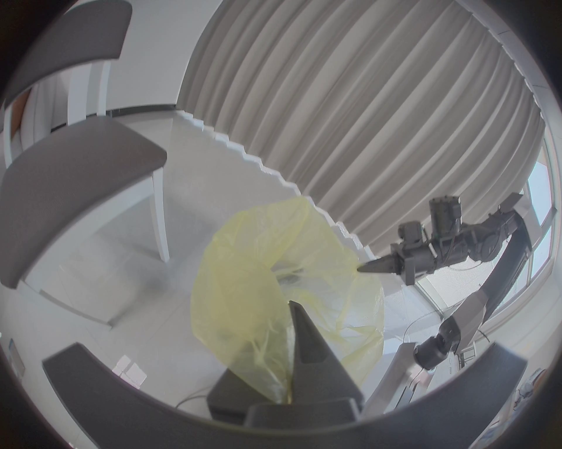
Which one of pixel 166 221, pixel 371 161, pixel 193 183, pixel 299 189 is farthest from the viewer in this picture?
pixel 299 189

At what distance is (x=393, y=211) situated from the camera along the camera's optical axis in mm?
1097

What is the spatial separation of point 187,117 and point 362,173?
1.972m

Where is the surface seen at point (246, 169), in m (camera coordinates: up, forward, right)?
(0.465, 1.204, -0.298)

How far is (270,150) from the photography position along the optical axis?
1.269 meters

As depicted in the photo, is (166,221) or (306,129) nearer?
(166,221)

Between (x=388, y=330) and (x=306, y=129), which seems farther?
(x=306, y=129)

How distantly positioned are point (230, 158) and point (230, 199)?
0.530 metres

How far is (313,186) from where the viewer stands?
51.21 inches

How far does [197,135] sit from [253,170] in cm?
67.5

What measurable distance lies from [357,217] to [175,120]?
6.823 ft

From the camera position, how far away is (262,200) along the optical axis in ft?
3.446

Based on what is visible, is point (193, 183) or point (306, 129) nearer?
point (193, 183)

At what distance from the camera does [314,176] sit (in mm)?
1222

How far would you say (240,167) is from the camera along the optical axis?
1.186 meters

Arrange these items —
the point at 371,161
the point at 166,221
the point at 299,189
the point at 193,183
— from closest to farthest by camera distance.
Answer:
the point at 166,221, the point at 193,183, the point at 371,161, the point at 299,189

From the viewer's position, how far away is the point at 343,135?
3.185 ft

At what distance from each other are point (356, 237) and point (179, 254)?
1.413 m

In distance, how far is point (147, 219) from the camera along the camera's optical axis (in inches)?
21.18

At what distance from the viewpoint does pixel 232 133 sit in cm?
128.7

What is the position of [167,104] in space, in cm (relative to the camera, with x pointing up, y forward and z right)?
(139.4, 117.7, -131.6)

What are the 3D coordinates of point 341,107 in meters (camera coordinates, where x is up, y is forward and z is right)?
(0.861, 0.891, 0.432)

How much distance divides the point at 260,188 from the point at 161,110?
159.2cm
